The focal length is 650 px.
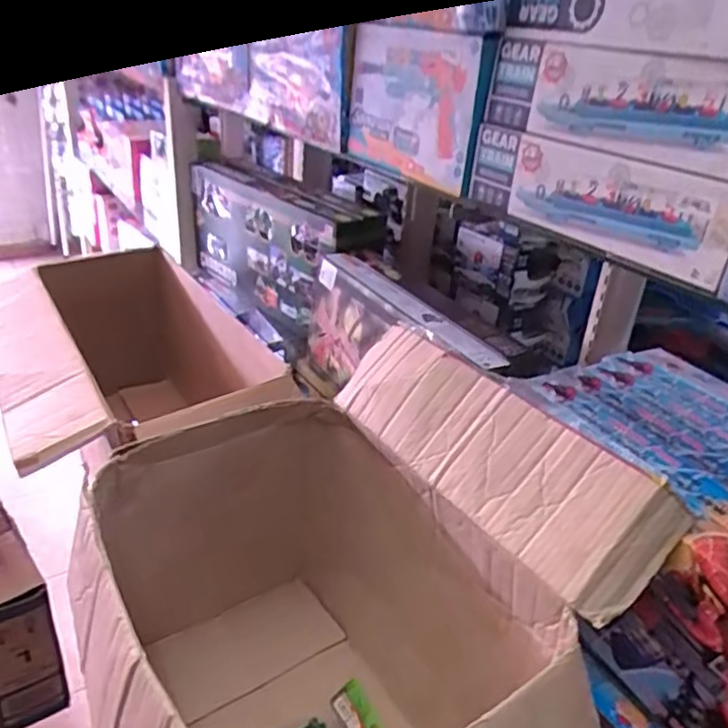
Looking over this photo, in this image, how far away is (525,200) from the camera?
0.627 m

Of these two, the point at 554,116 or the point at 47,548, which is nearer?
the point at 554,116

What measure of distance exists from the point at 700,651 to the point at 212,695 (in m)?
0.560

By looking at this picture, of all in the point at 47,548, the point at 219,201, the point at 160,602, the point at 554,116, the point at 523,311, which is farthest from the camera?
the point at 47,548

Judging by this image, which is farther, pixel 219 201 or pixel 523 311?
pixel 219 201

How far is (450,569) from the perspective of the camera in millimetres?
740

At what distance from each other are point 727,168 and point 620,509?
0.943 ft

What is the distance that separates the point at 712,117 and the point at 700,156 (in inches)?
1.08

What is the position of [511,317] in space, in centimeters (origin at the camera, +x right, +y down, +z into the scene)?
(25.7, -8.1, 112.9)

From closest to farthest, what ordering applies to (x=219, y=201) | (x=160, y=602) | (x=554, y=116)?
(x=554, y=116), (x=160, y=602), (x=219, y=201)

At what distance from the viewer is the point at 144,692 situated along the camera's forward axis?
0.476 m

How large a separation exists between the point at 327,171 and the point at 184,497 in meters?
0.881

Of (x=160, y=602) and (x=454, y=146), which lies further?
(x=160, y=602)

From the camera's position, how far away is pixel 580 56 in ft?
1.781

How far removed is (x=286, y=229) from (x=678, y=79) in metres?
0.809

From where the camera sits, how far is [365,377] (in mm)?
796

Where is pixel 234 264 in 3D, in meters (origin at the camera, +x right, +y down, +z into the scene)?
(-0.282, -0.218, 1.411)

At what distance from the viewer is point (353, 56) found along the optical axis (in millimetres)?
787

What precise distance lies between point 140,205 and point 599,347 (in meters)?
1.385

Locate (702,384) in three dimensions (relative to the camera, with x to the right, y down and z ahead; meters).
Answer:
(0.413, 0.025, 0.789)

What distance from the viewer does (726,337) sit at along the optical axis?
3.284ft

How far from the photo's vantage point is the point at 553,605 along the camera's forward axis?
56.7 centimetres

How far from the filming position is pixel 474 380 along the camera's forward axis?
0.707 metres
